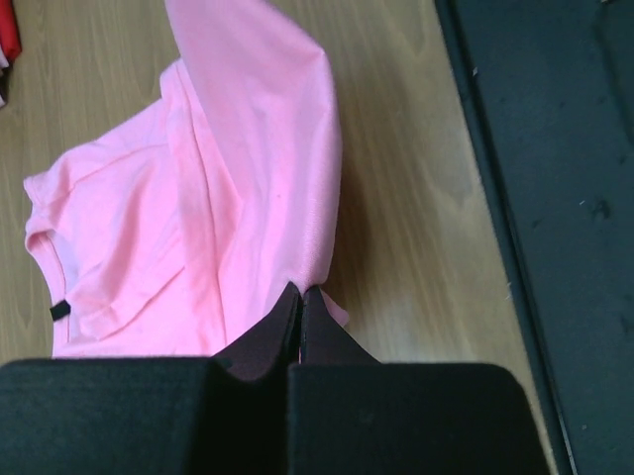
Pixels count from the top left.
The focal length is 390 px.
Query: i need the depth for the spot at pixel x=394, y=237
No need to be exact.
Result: 0.26 meters
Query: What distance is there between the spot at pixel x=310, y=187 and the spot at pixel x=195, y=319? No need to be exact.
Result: 0.19 meters
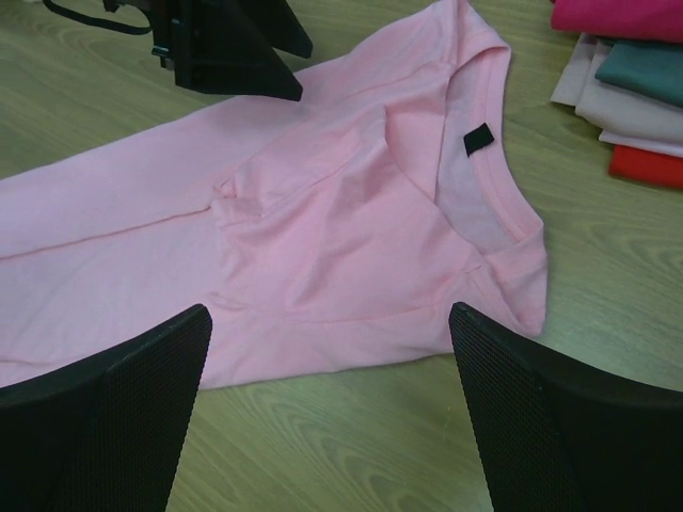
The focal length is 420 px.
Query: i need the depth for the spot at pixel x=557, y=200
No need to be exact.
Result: 0.28 meters
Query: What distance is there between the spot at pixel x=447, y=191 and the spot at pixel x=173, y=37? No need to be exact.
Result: 0.21 meters
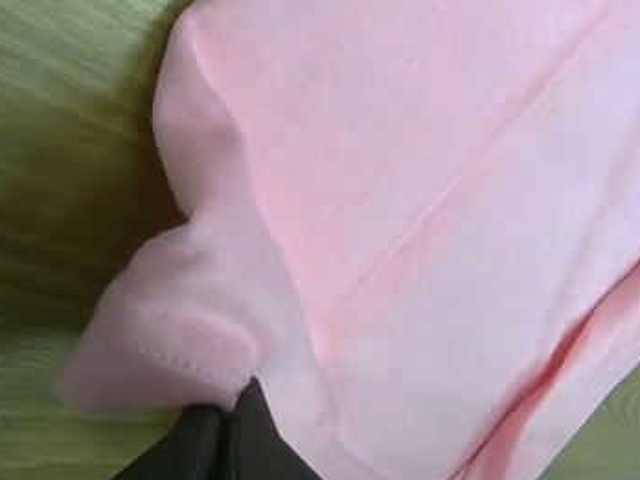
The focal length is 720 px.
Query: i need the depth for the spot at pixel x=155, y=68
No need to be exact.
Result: 0.13 meters
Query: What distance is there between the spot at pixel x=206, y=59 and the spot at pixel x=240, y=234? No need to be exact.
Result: 0.04 meters
